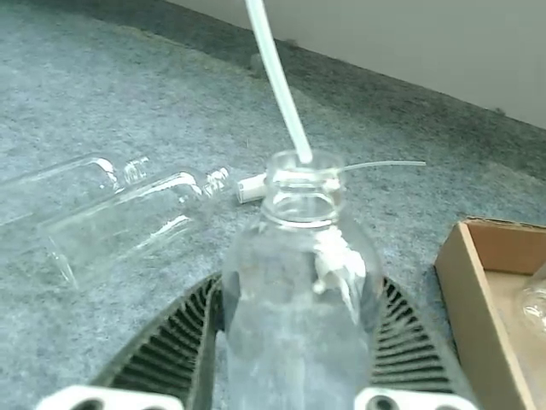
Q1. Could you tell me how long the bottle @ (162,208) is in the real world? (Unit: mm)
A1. 120

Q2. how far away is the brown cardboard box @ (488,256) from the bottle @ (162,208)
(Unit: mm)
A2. 215

